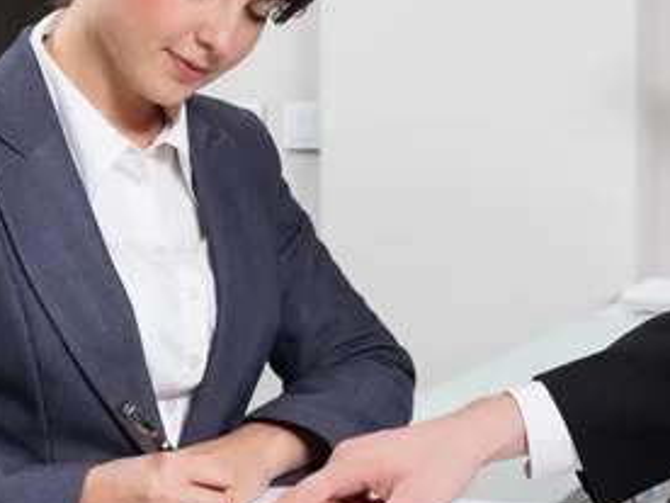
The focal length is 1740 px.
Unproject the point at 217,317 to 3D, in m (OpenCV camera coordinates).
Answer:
(-0.12, 0.07, 1.76)

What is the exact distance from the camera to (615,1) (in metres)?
3.25

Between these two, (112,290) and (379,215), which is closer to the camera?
(112,290)

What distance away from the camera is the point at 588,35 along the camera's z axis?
3.27 m

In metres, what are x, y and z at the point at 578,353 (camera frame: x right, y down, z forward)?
(0.38, 0.16, 2.69)

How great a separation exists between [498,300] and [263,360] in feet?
5.32

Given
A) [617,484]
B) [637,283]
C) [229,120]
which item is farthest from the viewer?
[637,283]

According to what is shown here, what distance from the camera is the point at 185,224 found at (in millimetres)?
1791

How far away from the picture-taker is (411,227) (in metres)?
3.43

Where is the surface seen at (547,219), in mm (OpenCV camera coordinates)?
(410, -61, 3343)

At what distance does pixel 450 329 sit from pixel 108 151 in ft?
5.87

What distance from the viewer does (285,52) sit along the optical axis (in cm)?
361

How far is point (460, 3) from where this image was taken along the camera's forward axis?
3.35m

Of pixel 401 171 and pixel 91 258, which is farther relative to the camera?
pixel 401 171

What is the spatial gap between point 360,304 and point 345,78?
152cm

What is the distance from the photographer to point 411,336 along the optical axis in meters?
3.45

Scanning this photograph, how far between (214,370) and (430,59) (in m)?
1.75

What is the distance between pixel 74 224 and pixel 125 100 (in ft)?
0.60

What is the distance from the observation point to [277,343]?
1.93 meters

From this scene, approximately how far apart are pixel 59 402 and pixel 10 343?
2.8 inches

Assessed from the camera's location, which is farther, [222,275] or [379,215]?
[379,215]

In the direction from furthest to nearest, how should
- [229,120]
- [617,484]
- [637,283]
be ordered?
[637,283], [229,120], [617,484]

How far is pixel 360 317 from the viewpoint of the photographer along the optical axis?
6.43ft
